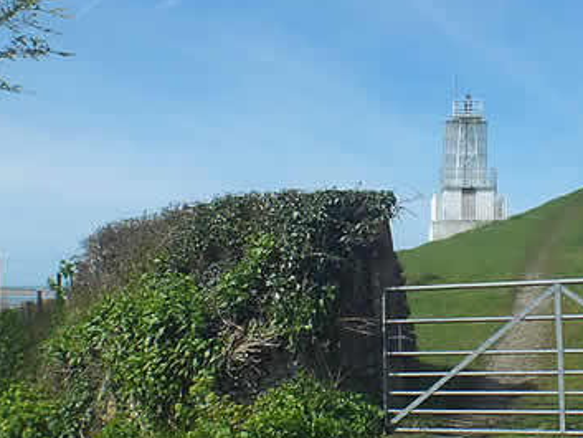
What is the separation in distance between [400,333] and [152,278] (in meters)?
3.29

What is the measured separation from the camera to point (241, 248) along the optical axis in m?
9.23

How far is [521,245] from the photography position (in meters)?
35.5

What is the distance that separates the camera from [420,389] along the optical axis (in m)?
12.3

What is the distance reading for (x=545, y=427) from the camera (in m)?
8.64

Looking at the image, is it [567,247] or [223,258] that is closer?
[223,258]

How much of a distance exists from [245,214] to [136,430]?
2674 millimetres

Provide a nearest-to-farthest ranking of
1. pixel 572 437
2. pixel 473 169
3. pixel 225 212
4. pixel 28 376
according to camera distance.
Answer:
pixel 572 437, pixel 225 212, pixel 28 376, pixel 473 169

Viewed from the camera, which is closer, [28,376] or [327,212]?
[327,212]

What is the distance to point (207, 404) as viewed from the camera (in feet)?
26.8

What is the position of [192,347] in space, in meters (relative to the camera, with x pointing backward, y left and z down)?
(-8.46, 1.04, 1.35)

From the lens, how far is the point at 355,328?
8.95 metres

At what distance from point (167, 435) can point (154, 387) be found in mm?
520

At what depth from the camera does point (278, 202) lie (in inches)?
354

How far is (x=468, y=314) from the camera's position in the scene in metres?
22.8

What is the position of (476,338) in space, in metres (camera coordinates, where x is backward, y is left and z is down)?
(-19.46, -4.51, 2.90)

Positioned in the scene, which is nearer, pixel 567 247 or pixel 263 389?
pixel 263 389

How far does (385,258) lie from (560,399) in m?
2.75

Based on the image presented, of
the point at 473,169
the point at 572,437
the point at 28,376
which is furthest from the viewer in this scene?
the point at 473,169

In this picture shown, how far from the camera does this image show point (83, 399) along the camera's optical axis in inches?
395

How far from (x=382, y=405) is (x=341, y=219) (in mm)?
2176

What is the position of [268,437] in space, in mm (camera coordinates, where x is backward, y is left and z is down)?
(-7344, 210, 1989)

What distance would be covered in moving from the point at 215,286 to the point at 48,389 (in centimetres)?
376
